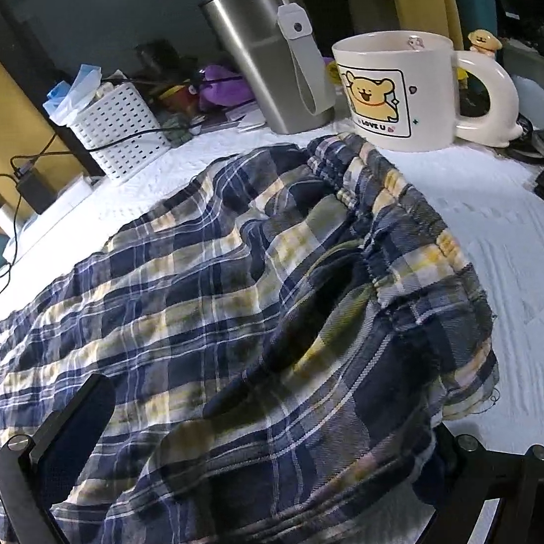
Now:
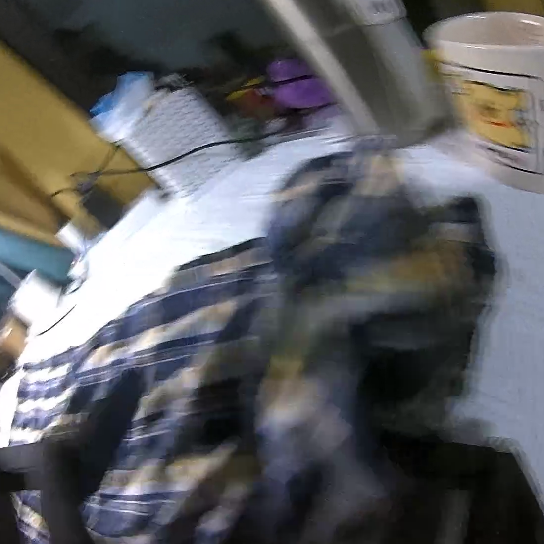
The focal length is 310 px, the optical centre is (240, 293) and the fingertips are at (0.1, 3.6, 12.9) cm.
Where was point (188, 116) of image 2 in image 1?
[126, 107]
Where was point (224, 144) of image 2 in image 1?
[155, 132]
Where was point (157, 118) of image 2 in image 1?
[101, 106]
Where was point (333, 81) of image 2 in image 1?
[254, 82]
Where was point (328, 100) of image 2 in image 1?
[247, 98]
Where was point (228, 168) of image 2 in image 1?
[156, 154]
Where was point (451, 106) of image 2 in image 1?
[347, 96]
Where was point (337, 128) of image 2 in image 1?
[250, 120]
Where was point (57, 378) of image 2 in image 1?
out of view
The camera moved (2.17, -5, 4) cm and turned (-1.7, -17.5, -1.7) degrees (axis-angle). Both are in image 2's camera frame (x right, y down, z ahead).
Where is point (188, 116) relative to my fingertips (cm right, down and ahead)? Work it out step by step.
In image 1: (126, 107)
Lens distortion: too large to triangulate
Estimated depth ~ 27.5 cm
Right of the camera ~ -5.2 cm
Down from the camera ~ -18.0 cm
Offset = (right, down, depth) - fingertips = (-5.2, -18.0, 27.5) - (0.1, 3.6, 12.9) = (-5.3, -21.6, 14.6) cm
Between the fingers? no
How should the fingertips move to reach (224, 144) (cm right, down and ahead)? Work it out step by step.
In image 1: (155, 132)
Lens distortion: too large to triangulate
Estimated depth ~ 30.2 cm
Right of the camera ~ -1.6 cm
Down from the camera ~ -15.9 cm
Offset = (right, down, depth) - fingertips = (-1.6, -15.9, 30.2) - (0.1, 3.6, 12.9) = (-1.7, -19.5, 17.3) cm
Between the fingers? no
